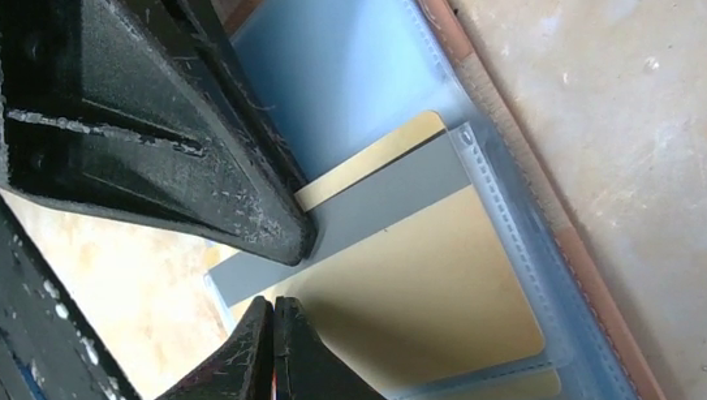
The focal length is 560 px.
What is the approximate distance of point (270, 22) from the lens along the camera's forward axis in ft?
0.516

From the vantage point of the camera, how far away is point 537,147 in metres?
0.126

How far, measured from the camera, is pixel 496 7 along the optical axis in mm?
130

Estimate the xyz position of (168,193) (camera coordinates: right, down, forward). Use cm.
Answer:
(-4.9, -0.2, 14.4)

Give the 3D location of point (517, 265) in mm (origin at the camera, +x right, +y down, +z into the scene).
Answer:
(32, 13, 116)

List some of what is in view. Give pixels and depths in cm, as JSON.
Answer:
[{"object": "gold credit card", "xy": [418, 292], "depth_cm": 12.9}, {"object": "grey card", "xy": [365, 214], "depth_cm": 13.5}]

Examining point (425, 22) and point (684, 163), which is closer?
point (684, 163)

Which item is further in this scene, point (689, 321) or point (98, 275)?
point (98, 275)

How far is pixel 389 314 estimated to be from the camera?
13.4 cm

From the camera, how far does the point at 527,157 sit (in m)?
0.127

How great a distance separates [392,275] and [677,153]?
6.1cm

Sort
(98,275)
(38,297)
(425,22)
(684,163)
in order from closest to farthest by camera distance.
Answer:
(684,163) < (425,22) < (98,275) < (38,297)

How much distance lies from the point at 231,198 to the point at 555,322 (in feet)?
0.258

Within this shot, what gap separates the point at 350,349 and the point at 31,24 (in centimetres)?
11.0

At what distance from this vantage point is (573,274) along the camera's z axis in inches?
4.70

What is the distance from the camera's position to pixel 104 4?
12.4cm

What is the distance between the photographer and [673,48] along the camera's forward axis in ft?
0.362

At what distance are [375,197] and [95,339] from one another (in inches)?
7.33
